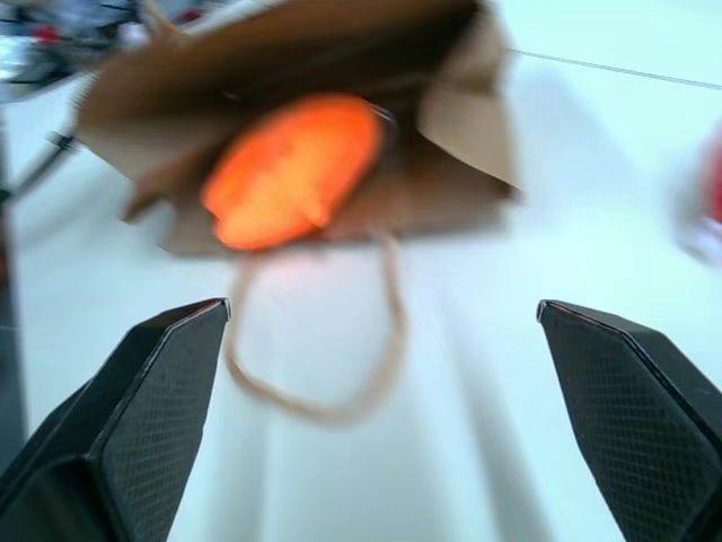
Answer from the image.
1. depth from camera for point x=311, y=428
Round it. Write numbers in words.
seventeen centimetres
2. depth of point x=220, y=164
Round it. Write numbers in words.
twenty-seven centimetres
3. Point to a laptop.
not in frame
4. Point to the orange toy.
x=293, y=169
